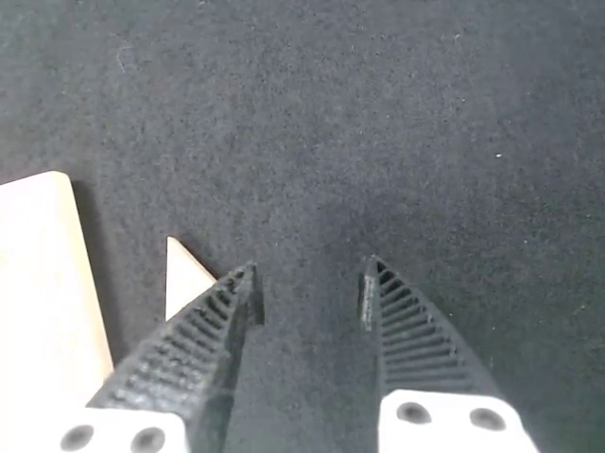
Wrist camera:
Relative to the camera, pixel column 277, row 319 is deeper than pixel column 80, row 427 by 8 centimetres.
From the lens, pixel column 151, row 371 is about 9 centimetres away.
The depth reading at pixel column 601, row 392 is 15 centimetres.
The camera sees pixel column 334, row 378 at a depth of 16 centimetres.
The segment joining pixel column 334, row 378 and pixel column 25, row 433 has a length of 12 centimetres.
